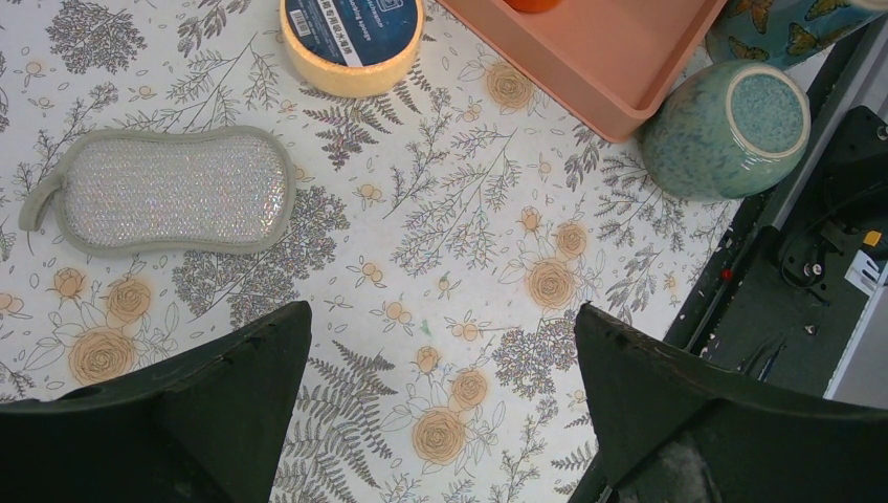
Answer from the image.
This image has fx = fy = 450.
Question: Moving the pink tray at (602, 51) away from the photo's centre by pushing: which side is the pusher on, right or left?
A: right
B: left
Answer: B

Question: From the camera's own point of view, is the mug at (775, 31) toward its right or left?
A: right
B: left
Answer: A

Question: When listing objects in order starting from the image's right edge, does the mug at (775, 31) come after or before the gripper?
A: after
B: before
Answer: B

